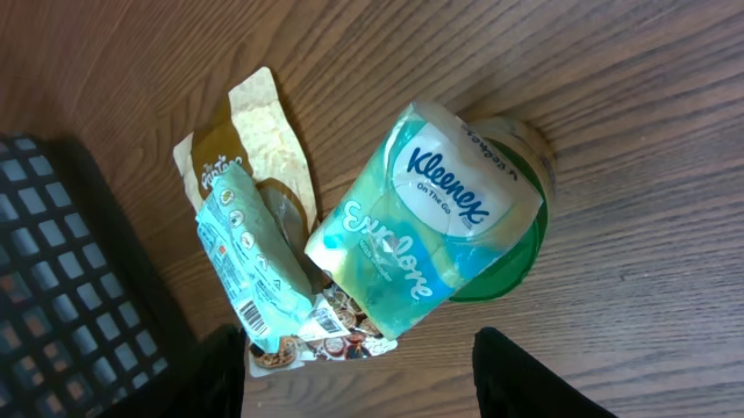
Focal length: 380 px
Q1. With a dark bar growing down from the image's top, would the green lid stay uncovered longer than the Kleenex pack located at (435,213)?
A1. Yes.

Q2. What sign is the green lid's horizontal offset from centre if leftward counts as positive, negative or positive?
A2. Negative.

